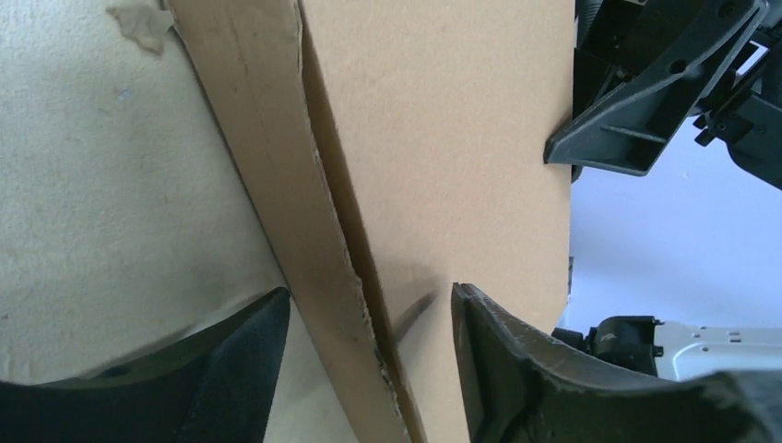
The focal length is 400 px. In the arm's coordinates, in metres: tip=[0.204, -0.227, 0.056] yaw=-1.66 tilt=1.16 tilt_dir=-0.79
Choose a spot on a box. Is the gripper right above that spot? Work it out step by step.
Box: at (389, 101)
Where the gripper would land: (376, 289)
Error right in the picture ≈ -0.017 m, after correcting for the viewing angle (in raw pixels, the point is right of the landing spot)
Error up in the picture ≈ 0.063 m
Picture right, in the arm's axes = (cos(yaw), sin(yaw)) = (cos(-1.66), sin(-1.66)) = (-0.089, -0.996)
Picture up, in the arm's axes = (-sin(yaw), cos(yaw)) = (0.996, -0.089)
Move = error right × picture right + error up × picture up = -0.017 × (-0.089, -0.996) + 0.063 × (0.996, -0.089) = (0.064, 0.011) m
Goal = tip + move = (0.204, -0.227) + (0.064, 0.011) = (0.268, -0.216) m
Length of the move = √(0.064² + 0.011²) = 0.065 m
Lined up (within 0.02 m)? 0.065 ≥ 0.02, so no
